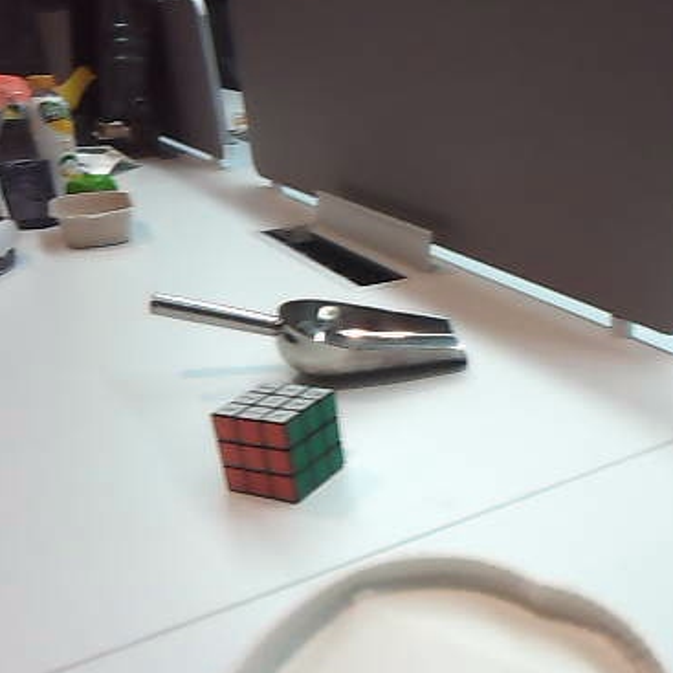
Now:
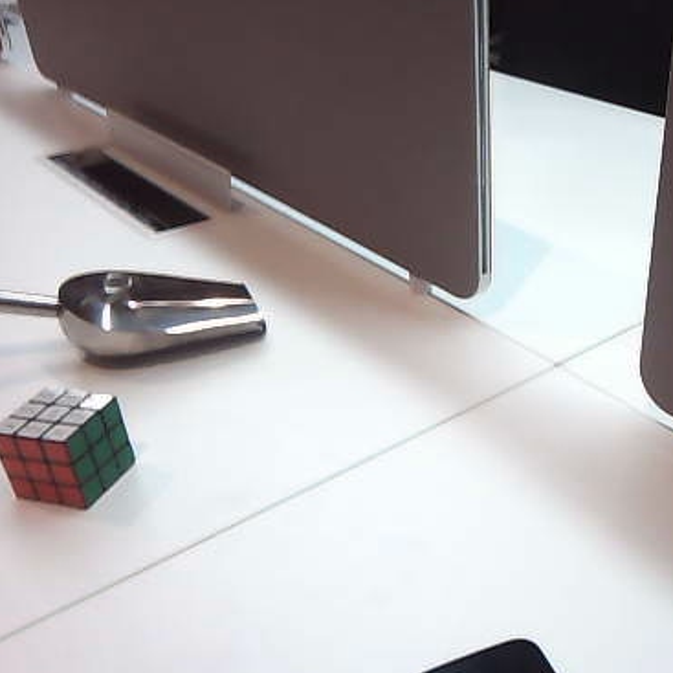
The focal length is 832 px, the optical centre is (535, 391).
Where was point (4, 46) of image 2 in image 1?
[225, 156]
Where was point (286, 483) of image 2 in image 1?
[499, 492]
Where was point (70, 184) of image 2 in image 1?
[280, 250]
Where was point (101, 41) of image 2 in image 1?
[318, 128]
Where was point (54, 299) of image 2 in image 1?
[273, 318]
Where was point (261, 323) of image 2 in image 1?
[463, 353]
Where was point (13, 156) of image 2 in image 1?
[230, 231]
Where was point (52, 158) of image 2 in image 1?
[264, 233]
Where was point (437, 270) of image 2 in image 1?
[645, 307]
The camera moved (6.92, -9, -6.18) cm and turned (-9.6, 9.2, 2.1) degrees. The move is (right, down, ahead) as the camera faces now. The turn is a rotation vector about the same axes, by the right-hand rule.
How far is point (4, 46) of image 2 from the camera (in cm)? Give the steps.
In image 1: (225, 156)
Lens distortion: small
With the camera's turn undone = (225, 156) rotated by (9.6, -9.2, -2.1) degrees = (21, -15)
Disparity in y = -15 - 46 = -61 px
Pixels from centre = -15 - 391 = -406 px
Depth = (focal length × move down - pixels from centre × move ahead) / disparity = (832 × (-9) - (-406) × (-6.18)) / (-61) = (-7488 - 2509.08) / (-61) = -9997.08 / (-61) = 163.9 cm
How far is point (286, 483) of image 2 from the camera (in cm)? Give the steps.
In image 1: (499, 492)
Lens distortion: small
With the camera's turn undone = (499, 492) rotated by (9.6, -9.2, -2.1) degrees = (365, 356)
Disparity in y = 356 - 483 = -127 px
Pixels from centre = 356 - 391 = -35 px
Depth = (focal length × move down - pixels from centre × move ahead) / disparity = (832 × (-9) - (-35) × (-6.18)) / (-127) = (-7488 - 216.3) / (-127) = -7704.3 / (-127) = 60.7 cm
